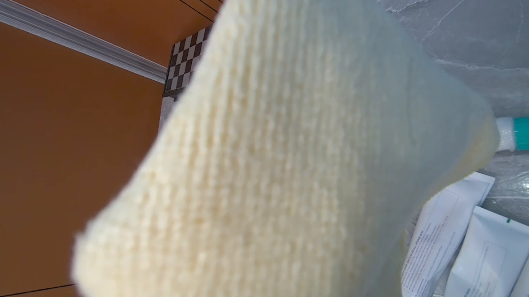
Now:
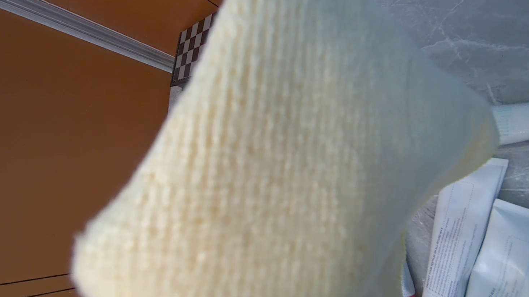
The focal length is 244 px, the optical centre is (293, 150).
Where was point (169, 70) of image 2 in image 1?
[162, 81]
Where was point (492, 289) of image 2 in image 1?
[467, 289]
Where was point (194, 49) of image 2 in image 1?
[187, 60]
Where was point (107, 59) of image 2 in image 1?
[100, 70]
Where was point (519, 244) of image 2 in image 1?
[491, 247]
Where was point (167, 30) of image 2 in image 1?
[162, 42]
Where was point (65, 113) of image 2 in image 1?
[57, 123]
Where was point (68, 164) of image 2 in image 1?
[59, 174]
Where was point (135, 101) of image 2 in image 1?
[128, 111]
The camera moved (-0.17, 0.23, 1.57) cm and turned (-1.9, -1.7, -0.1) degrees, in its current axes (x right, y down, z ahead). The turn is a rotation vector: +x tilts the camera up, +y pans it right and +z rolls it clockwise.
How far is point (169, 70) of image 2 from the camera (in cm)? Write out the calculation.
In image 1: (162, 81)
Lens distortion: small, but non-square pixels can throw off triangulation
Estimated depth ≈ 86.5 cm
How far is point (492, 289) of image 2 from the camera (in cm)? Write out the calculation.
In image 1: (467, 289)
Lens distortion: small, but non-square pixels can throw off triangulation
Estimated depth ≈ 20.9 cm
